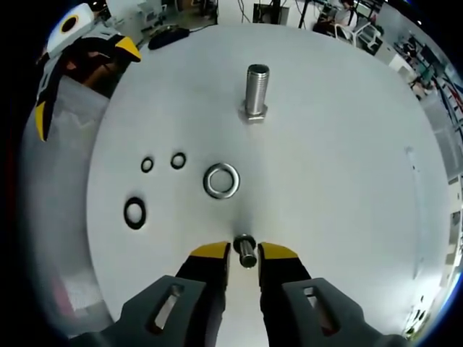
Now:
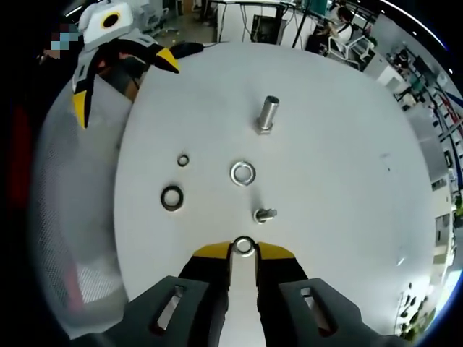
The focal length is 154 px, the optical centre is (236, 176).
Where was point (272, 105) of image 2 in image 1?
[259, 76]
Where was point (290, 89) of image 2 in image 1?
[289, 66]
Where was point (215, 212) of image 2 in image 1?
[185, 235]
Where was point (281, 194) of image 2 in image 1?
[278, 208]
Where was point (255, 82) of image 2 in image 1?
[245, 60]
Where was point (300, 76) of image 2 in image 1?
[301, 53]
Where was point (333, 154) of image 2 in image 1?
[351, 146]
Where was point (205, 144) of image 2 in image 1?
[175, 141]
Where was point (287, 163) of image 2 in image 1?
[288, 162]
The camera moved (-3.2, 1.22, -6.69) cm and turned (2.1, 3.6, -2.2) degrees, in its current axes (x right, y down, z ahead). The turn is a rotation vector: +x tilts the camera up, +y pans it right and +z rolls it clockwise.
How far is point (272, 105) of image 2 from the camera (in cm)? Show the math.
Match in image 1: (259, 76)
Lens distortion: too large to triangulate
Depth by eye ≈ 18.0 cm
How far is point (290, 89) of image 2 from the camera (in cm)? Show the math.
Match in image 1: (289, 66)
Lens distortion: too large to triangulate
Depth by eye ≈ 28.4 cm
